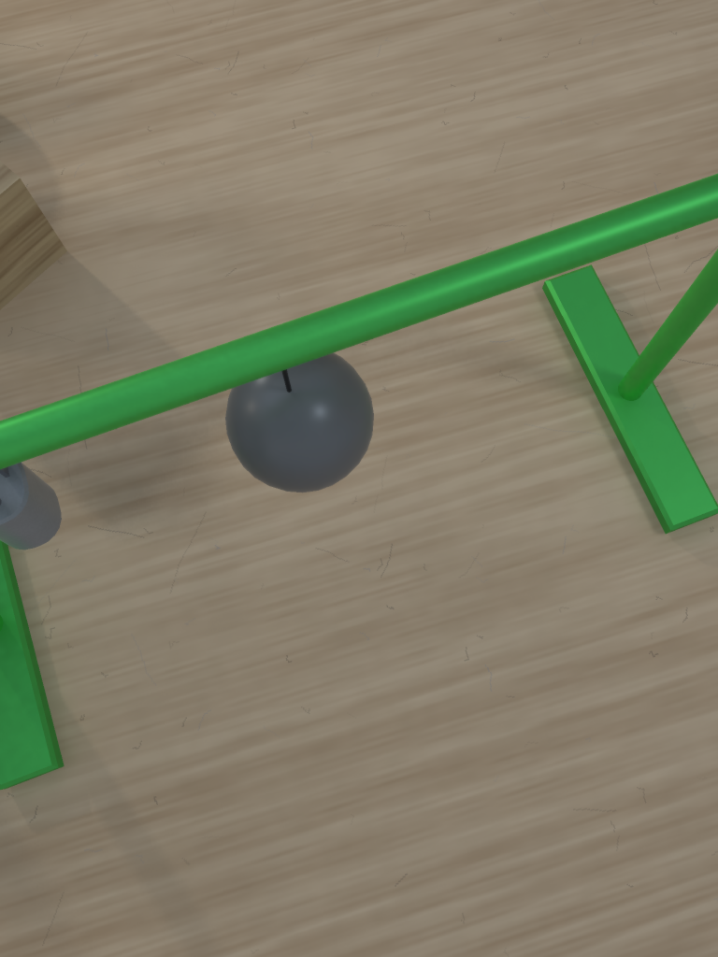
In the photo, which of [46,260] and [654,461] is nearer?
[654,461]

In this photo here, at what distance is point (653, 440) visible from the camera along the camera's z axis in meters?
0.440

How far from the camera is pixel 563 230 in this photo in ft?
0.840

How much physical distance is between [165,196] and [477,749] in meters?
0.374

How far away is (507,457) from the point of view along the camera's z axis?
452 mm

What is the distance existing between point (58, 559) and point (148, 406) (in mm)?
229

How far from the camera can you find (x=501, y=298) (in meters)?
0.480

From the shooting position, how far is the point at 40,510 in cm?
29.5

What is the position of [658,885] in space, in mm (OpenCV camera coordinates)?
(144, 196, 388)

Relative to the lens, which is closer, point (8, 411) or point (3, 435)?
point (3, 435)

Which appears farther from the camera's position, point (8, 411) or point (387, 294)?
point (8, 411)

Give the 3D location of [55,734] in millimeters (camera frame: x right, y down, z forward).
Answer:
(-154, 130, 410)

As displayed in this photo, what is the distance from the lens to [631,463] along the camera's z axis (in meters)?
0.445

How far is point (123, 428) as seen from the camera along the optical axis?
460 millimetres

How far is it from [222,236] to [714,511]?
0.326 m

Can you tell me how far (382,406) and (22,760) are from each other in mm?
262

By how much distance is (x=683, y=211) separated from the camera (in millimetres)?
258

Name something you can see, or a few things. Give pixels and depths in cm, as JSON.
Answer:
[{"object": "ball", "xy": [302, 424], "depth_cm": 28.3}]
